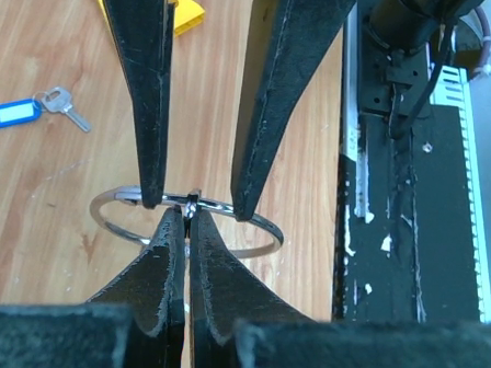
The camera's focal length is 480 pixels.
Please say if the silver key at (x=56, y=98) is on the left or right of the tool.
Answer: Left, judging by the image.
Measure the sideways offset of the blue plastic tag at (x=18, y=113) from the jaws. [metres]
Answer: Maybe 0.151 m left.
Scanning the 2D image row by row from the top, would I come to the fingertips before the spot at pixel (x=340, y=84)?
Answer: No.
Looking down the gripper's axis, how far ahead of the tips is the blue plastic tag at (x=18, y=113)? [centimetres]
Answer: 21.1 cm from the fingertips.
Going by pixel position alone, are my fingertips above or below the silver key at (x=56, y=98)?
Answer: In the 2D image, the fingertips are below the silver key at (x=56, y=98).
